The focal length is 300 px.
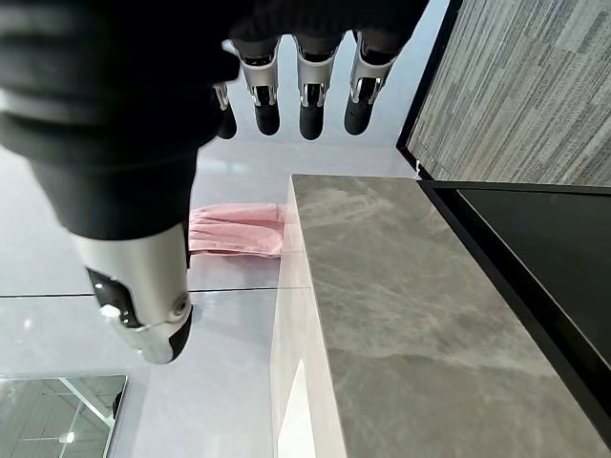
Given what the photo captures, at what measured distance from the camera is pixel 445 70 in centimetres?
117.1

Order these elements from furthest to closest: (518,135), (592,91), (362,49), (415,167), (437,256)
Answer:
(415,167)
(518,135)
(592,91)
(437,256)
(362,49)

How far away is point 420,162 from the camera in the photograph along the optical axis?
1.44m

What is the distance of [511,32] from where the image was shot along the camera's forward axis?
97.9 cm

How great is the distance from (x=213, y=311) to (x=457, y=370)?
2.371 ft

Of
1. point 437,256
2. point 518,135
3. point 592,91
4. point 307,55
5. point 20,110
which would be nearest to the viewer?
point 20,110

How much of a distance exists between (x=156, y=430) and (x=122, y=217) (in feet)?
2.26

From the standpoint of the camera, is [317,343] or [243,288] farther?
[243,288]

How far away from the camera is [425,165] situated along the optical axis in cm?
144.9

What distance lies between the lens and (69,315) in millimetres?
756

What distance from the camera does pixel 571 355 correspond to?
19.6 centimetres

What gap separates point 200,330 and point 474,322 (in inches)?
27.17

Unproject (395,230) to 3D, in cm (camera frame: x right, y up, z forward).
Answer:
(9.0, 1.1, 26.2)

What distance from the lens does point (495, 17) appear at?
3.386ft

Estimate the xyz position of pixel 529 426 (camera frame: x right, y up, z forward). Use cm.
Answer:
(12.2, -9.5, 15.4)

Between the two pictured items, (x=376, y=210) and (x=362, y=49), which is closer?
(x=362, y=49)

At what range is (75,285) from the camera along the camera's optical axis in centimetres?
81.1

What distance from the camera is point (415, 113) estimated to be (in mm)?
1285

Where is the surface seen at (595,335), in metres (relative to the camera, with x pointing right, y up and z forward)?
(0.206, -0.063, 0.203)

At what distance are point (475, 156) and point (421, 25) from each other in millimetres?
505

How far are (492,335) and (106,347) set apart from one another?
0.78 meters

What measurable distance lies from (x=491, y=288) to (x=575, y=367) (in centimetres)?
6.6

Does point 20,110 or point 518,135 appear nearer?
point 20,110
